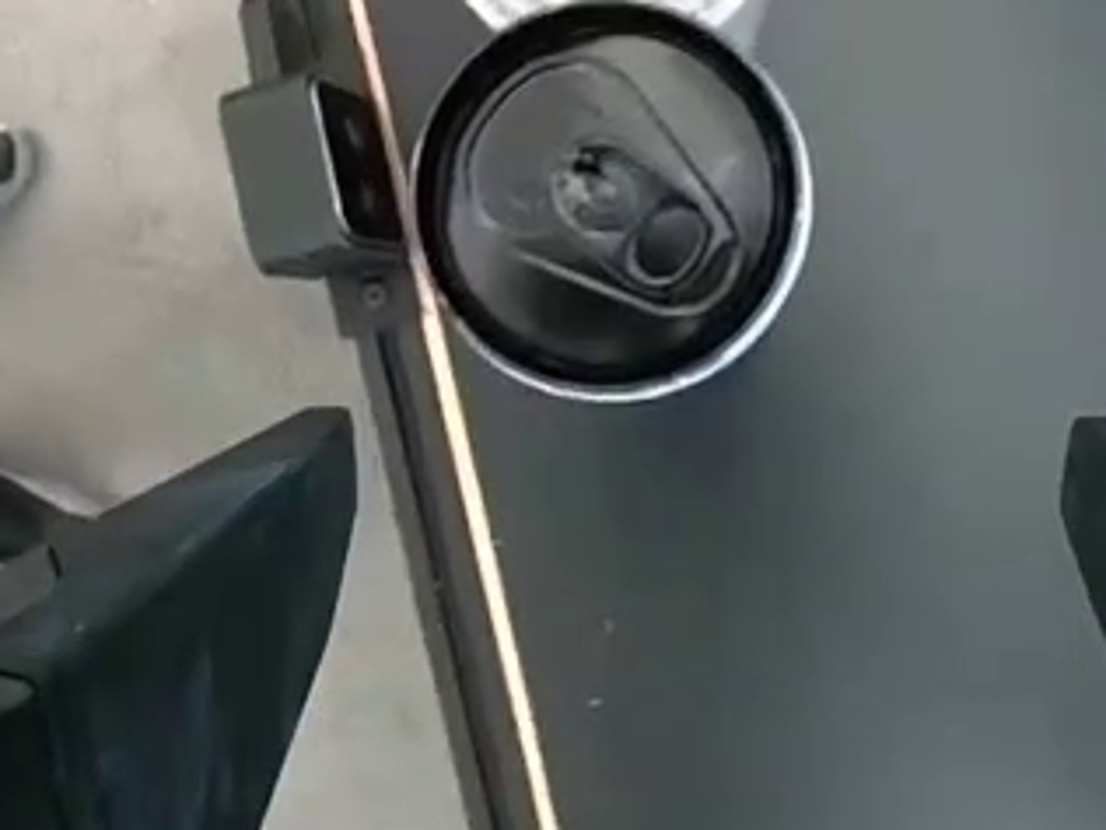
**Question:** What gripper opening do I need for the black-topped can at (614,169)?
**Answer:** About 5.3 centimetres, judging by the image.

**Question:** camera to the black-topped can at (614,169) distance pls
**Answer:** 15.5 centimetres, roughly.

